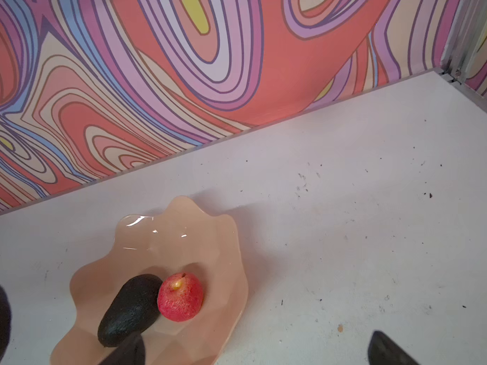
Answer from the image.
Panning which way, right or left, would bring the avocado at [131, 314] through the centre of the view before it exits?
Left
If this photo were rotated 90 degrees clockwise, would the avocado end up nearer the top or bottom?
Top
